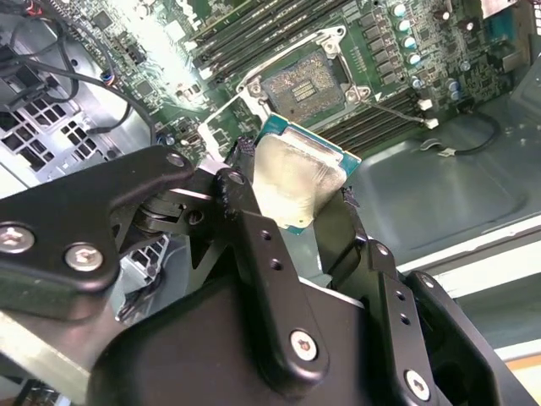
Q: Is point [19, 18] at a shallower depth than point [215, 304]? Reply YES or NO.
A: NO.
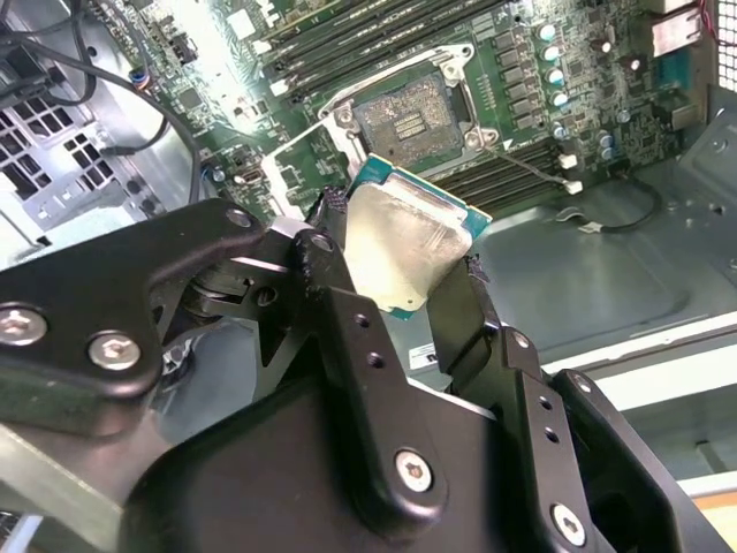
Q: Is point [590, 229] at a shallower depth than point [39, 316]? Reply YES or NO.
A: NO.
